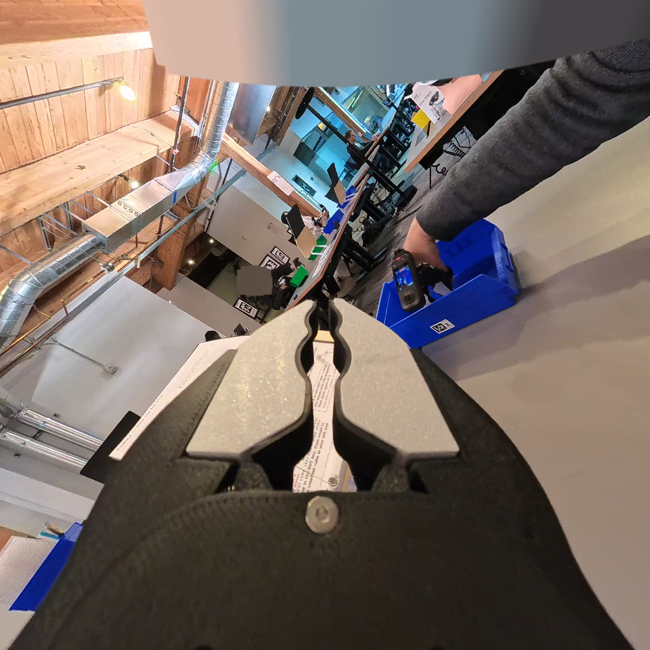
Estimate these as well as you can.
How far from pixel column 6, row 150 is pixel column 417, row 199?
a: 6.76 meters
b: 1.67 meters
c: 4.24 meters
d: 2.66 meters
c

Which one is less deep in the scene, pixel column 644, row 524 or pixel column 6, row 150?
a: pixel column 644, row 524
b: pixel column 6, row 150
a

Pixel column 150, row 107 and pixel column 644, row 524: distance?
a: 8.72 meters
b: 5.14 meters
b

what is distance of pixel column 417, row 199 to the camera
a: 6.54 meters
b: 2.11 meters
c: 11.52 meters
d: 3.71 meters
d

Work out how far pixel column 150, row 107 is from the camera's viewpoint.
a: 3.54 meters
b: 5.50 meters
a

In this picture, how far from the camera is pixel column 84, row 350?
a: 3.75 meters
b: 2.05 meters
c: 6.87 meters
a

